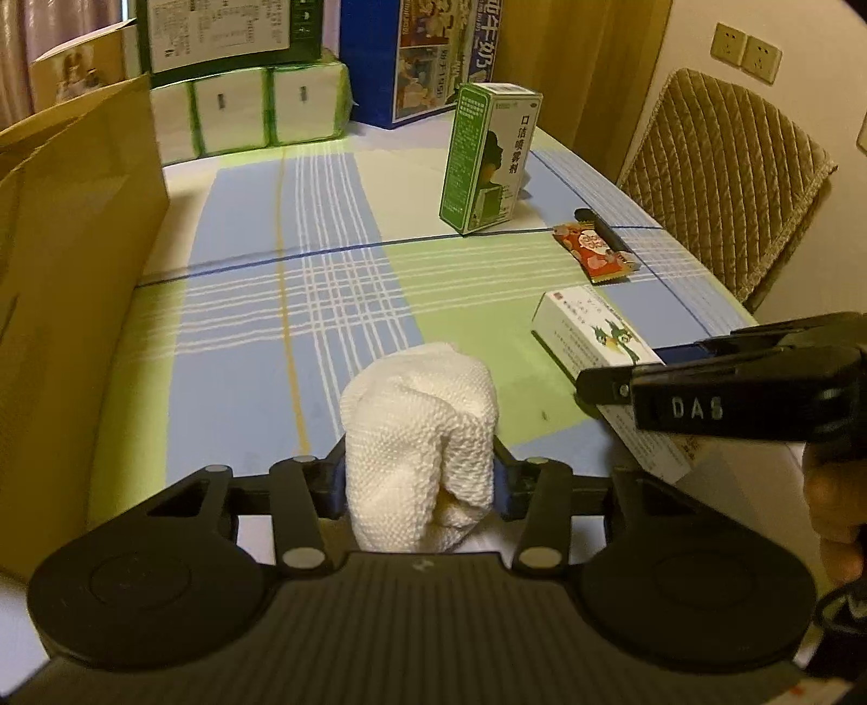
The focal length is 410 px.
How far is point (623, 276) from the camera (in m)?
0.29
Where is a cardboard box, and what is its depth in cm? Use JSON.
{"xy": [495, 118], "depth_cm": 23.9}
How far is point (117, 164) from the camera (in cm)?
18.9
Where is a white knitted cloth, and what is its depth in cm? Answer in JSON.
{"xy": [420, 415], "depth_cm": 11.2}
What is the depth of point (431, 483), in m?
0.11
